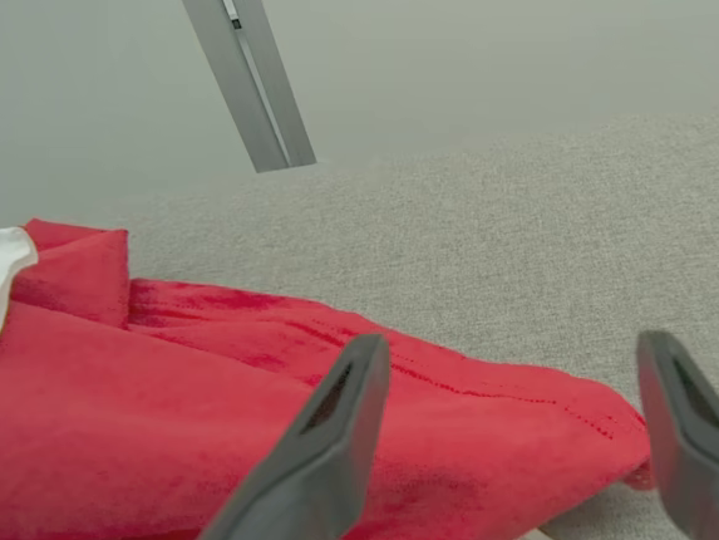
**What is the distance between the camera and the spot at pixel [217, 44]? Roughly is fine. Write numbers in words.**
seventy-two centimetres

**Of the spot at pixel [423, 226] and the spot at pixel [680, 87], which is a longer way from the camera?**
the spot at pixel [680, 87]

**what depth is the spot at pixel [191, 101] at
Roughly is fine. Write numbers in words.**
seventy-six centimetres

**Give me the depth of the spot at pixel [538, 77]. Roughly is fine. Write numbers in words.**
sixty-eight centimetres

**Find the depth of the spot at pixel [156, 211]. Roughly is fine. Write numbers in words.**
forty-three centimetres

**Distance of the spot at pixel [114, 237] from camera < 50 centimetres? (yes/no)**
yes

